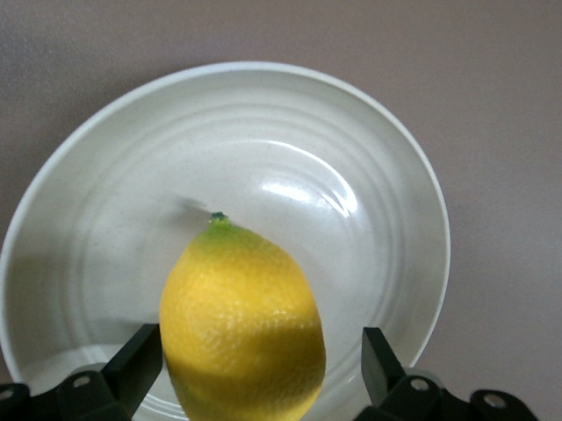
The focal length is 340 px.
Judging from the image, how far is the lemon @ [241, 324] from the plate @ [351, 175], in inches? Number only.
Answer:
3.6
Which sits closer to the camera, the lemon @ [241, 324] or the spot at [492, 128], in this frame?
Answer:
lemon @ [241, 324]
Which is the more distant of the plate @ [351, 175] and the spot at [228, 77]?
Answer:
plate @ [351, 175]
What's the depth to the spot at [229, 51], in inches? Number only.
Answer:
5.7
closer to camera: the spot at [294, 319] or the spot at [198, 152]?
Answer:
spot at [294, 319]
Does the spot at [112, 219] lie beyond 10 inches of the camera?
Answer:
no
